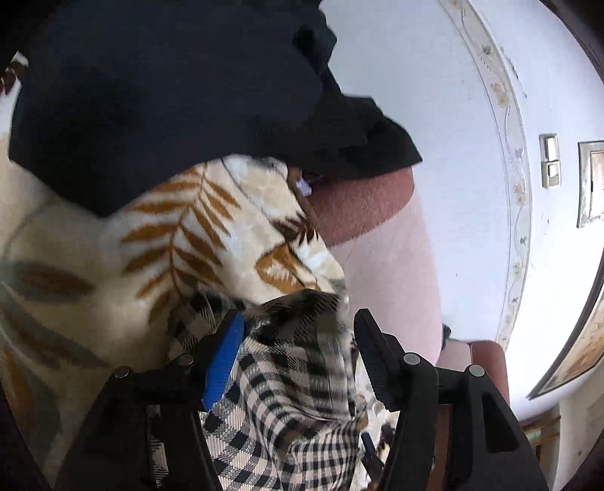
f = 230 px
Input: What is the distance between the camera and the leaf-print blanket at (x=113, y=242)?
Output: ~0.123 meters.
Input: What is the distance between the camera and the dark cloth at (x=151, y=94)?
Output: ~0.086 meters.
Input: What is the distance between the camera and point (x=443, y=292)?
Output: ~0.741 meters.
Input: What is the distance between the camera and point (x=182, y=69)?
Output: ~0.087 meters.
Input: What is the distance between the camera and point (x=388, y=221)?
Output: ~0.377 meters.
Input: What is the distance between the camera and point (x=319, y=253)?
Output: ~0.344 meters.
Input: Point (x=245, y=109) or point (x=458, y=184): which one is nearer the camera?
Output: Point (x=245, y=109).
